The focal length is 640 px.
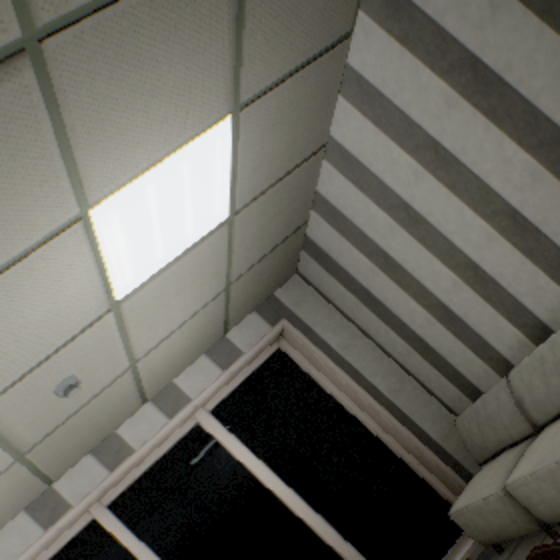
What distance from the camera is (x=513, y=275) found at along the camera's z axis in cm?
431

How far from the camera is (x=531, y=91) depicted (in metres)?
3.41

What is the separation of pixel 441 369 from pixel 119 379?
110 inches

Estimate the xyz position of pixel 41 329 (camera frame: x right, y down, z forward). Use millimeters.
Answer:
(-1267, 300, 3721)

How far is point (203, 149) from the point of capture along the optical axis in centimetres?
373

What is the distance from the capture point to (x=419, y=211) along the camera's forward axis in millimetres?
4677

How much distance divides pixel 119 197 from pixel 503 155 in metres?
2.16

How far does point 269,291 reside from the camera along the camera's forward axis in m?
6.40

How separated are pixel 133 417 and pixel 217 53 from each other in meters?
3.62

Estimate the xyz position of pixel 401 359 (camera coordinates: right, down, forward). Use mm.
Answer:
(1223, 800, 6222)

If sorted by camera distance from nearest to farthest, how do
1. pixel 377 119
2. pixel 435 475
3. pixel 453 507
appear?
pixel 377 119 → pixel 453 507 → pixel 435 475

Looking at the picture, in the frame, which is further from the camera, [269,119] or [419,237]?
[419,237]

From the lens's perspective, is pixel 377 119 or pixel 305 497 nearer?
pixel 377 119

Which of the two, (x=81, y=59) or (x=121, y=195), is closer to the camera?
(x=81, y=59)

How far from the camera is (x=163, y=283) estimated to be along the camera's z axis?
448 cm

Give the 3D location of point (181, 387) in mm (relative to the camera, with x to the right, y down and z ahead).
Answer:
(-880, 1023, 6042)

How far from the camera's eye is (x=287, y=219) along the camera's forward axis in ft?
17.8

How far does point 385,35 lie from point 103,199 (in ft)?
6.25

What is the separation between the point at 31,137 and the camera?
2740mm

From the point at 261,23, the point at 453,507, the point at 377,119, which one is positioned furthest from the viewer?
the point at 453,507

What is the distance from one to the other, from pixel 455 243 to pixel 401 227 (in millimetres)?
511

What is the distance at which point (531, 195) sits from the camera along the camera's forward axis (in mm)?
3799

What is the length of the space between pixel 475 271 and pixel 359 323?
198cm
